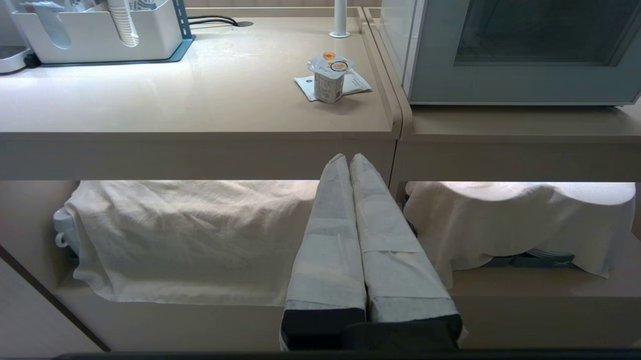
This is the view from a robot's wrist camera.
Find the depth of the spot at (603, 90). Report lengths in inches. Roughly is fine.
21 in.
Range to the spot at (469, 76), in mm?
514 mm.
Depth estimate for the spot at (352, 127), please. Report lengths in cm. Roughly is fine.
51 cm.
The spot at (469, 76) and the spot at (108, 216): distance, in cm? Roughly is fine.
87 cm.
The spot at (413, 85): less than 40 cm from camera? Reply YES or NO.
NO.
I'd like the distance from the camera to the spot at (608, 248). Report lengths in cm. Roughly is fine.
80 cm.
